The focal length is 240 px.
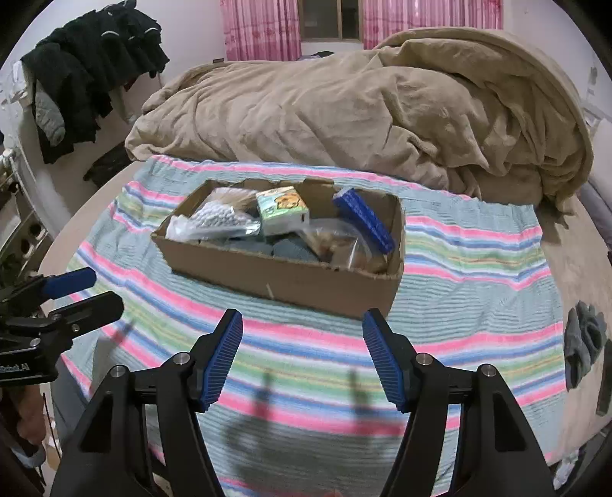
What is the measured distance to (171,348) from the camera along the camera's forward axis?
0.197 metres

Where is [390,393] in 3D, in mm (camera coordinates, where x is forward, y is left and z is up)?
(72, -32, -53)

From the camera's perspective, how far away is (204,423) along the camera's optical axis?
15.0 cm

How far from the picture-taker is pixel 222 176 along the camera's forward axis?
1.276 ft

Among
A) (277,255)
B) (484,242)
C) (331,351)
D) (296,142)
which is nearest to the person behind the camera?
(331,351)

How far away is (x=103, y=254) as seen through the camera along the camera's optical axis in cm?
29.1

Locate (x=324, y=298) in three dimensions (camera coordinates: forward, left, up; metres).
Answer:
(0.200, -0.019, -0.041)

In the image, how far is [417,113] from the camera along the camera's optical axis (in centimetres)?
30.3

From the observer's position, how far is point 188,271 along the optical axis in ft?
0.813

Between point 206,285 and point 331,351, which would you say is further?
point 206,285

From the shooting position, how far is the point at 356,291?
179 millimetres

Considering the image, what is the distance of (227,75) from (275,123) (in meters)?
0.386

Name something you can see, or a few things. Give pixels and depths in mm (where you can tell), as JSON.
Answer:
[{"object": "heaped tan duvet", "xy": [363, 107], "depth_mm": 318}, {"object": "grey rag", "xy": [583, 340]}, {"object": "shallow cardboard box", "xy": [283, 278], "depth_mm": 195}, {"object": "green carton", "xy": [281, 208], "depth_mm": 224}, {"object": "blue packet", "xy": [365, 220], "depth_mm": 211}, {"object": "clear bag", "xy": [337, 242]}]

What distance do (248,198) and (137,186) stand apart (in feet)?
0.947

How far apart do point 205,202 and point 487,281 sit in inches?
14.64

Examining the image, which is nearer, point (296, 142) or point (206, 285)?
point (206, 285)

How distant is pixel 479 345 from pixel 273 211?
247 millimetres

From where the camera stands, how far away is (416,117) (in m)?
0.307
